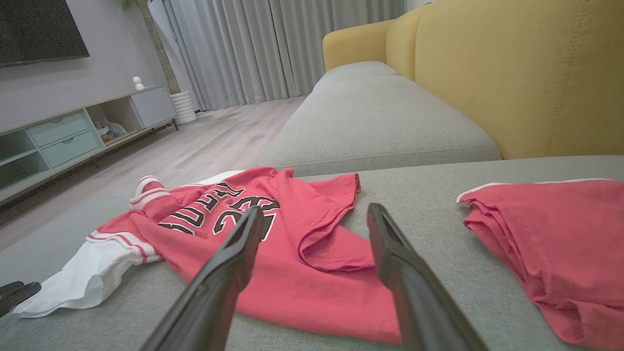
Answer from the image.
Operator: What's the camera's distance to the spot at [167, 104]? Measure in centimeters. Leave out the unit.
Robot: 276.7
Operator: Let me check the distance from the spot at [59, 263] to the spot at [206, 143]. Measure in centimeters. Leave out the unit.
Robot: 204.0
Operator: Which one is closer to the lens, the spot at [495, 283] or the spot at [59, 263], in this image?
Robot: spot at [495, 283]
Operator: Checking: how far is the spot at [430, 163] from my camera right now? Measure in centimeters. Leave out the unit.
Robot: 52.7
Operator: hey which is further back, the spot at [587, 274] or the spot at [318, 143]
Robot: spot at [318, 143]
Operator: How far off is the spot at [206, 143] from whoever took this picture? Measure in centimeters. Leave out the unit.
Robot: 221.9
Operator: What distance separates the spot at [167, 104] from the spot at [495, 283]? Measure in centimeters. Leave out the unit.
Robot: 319.2
Operator: Straight-line distance, the spot at [430, 163] to the spot at [587, 274]? Measure in centimeters. Leave out the unit.
Robot: 39.5
